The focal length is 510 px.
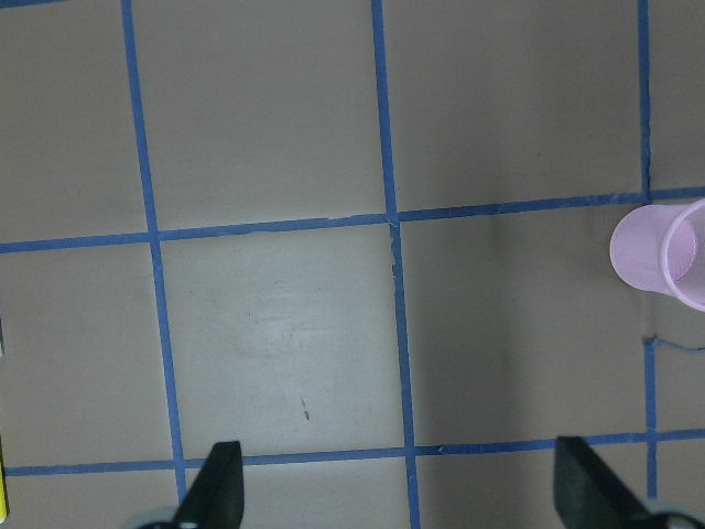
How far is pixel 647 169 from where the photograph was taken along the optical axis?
483mm

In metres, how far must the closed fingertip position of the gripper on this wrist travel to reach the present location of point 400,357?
0.357

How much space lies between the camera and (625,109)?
47.9cm

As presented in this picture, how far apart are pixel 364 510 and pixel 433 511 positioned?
0.072m

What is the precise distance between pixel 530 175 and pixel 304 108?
0.743ft

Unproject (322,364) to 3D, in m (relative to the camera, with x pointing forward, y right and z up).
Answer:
(0.519, -0.034, -0.099)

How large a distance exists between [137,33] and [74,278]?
0.251 m

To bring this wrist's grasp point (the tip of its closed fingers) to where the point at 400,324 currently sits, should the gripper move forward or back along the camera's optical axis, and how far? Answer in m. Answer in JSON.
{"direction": "forward", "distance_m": 0.350}

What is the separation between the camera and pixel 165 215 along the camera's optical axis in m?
0.511

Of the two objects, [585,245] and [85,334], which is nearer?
[585,245]

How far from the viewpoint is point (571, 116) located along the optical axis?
48.2cm

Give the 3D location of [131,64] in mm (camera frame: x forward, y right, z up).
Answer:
(497, -218, 197)

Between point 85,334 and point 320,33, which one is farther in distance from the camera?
point 85,334

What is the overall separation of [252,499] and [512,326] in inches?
12.76

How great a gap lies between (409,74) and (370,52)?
1.66 inches

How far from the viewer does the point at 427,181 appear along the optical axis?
1.624ft

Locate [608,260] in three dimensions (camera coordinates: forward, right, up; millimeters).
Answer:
(494, 245, 6)

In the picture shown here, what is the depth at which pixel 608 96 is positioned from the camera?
479mm

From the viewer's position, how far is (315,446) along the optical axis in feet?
1.732

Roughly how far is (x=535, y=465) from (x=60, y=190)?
1.824 feet

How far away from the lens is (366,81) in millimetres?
488

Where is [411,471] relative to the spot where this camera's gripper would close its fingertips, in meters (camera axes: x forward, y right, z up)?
(0.365, 0.045, -0.153)

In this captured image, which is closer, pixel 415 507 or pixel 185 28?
pixel 185 28

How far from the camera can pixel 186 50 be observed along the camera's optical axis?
0.493 meters

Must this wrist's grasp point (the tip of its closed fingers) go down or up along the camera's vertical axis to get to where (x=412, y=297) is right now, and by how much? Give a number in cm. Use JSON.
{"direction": "up", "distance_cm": 2.7}
